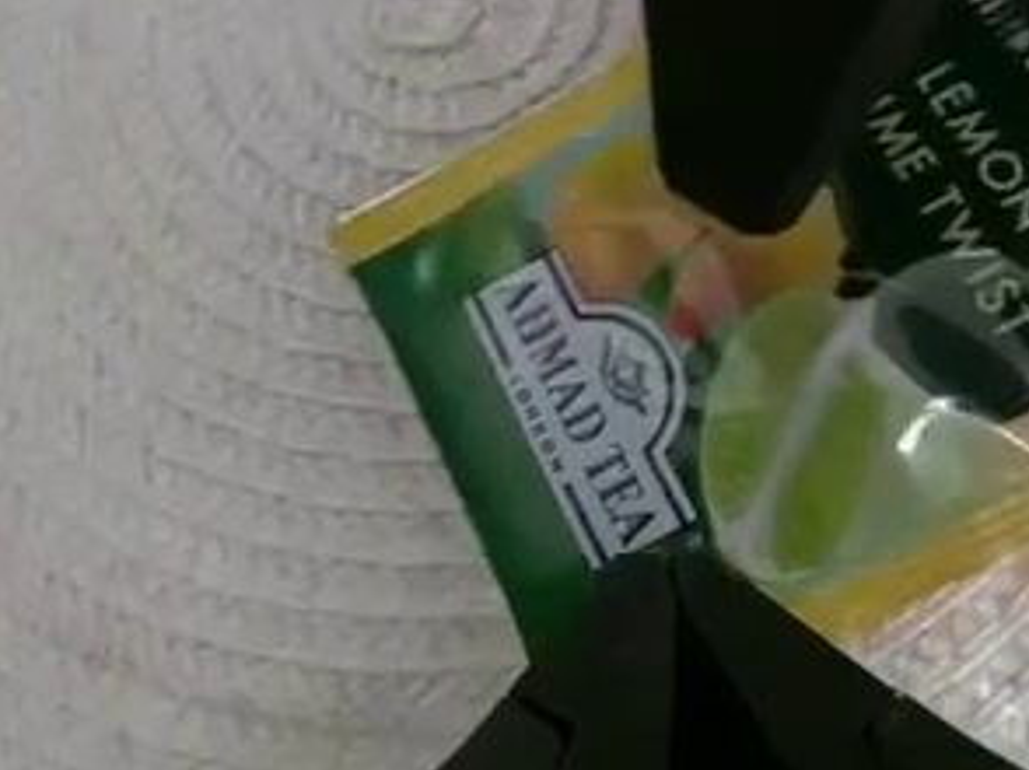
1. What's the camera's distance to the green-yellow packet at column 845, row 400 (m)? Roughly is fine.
I'd estimate 0.10 m.
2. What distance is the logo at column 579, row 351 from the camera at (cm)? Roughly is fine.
That's 11 cm.
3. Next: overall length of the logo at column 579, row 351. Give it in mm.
I make the logo at column 579, row 351 about 29 mm.
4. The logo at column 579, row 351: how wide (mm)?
It measures about 15 mm.
